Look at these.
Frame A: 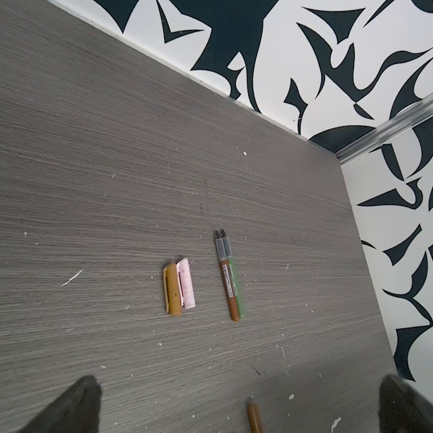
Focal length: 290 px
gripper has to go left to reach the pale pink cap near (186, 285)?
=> yes
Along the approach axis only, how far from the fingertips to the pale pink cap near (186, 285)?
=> 9.1in
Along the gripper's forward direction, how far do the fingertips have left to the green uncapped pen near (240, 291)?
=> 11.2in
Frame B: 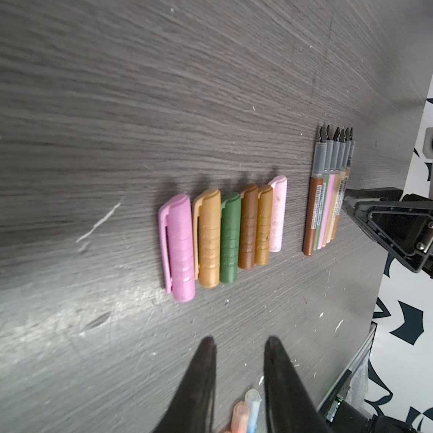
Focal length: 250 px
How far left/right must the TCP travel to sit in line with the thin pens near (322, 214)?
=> right by 3.6in
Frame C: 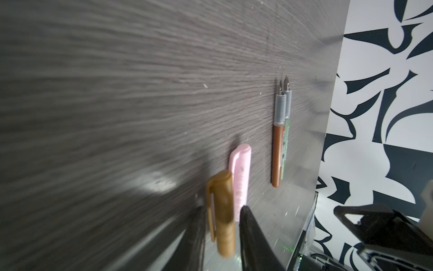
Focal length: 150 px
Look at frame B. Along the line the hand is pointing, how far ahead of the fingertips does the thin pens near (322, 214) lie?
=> 6.7in
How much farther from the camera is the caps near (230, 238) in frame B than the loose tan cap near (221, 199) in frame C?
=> 2.8in
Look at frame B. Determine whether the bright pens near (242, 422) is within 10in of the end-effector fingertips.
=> yes
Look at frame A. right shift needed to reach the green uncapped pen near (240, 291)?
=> yes
